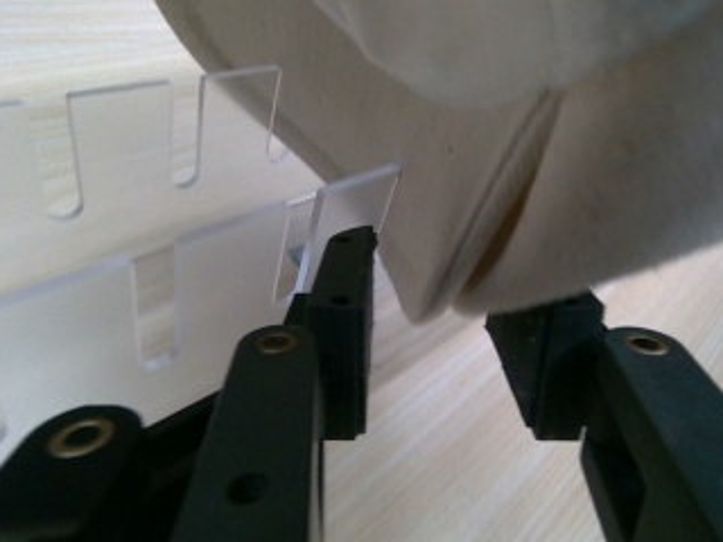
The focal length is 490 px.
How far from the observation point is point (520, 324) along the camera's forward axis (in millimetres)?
92

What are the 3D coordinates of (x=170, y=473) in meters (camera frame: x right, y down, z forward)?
(-0.025, 0.026, 0.066)

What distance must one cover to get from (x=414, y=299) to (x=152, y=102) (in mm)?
103

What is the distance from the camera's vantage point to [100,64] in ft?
0.922

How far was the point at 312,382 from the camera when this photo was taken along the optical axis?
67mm

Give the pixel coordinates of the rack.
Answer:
(57, 306)

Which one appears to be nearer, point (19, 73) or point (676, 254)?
point (676, 254)

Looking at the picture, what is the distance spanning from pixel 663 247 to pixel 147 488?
0.263 feet

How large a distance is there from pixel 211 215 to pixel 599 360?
173 mm

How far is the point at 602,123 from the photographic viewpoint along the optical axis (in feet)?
0.225

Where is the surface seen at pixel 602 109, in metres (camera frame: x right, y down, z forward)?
(0.035, -0.023, 0.068)

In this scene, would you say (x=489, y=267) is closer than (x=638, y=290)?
Yes

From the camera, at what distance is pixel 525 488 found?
0.155m

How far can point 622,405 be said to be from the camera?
0.212 ft

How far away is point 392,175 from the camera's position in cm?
11.6

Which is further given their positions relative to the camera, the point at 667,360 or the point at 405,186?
the point at 405,186

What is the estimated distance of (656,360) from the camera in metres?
0.068
